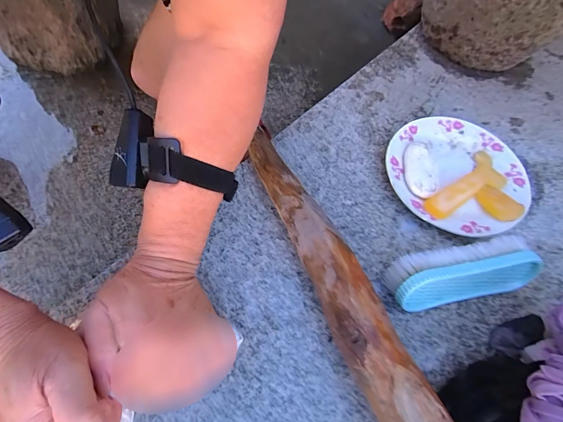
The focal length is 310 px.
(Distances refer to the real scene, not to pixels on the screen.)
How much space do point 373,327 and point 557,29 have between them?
469 mm

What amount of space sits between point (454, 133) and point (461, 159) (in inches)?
1.57

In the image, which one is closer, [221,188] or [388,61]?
[221,188]

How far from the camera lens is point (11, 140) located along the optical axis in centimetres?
48.0

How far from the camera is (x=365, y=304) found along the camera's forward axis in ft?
0.895

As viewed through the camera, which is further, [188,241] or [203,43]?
[188,241]

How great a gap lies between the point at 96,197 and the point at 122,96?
199 mm

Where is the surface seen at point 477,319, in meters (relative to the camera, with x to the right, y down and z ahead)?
(0.208, 0.116, 0.333)

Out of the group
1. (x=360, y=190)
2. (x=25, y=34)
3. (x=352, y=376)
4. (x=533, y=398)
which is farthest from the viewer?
(x=25, y=34)

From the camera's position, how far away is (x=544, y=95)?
50.3cm

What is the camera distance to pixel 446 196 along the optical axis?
1.192ft

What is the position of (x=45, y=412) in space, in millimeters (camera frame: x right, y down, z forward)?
(-141, 121, 178)

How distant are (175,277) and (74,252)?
22.7cm

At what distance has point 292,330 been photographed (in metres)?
0.308

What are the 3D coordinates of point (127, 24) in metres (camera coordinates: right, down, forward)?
(-0.304, -0.368, 0.622)

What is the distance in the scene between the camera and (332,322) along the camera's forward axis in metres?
0.279

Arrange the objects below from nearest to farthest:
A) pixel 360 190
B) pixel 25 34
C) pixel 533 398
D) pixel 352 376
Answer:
pixel 533 398
pixel 352 376
pixel 360 190
pixel 25 34

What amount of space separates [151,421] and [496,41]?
61.3 centimetres

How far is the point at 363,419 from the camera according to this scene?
0.915 ft

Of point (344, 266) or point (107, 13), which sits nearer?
point (344, 266)

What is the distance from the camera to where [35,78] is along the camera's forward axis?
53.8cm

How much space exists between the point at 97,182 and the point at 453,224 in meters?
0.480

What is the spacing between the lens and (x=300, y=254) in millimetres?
315
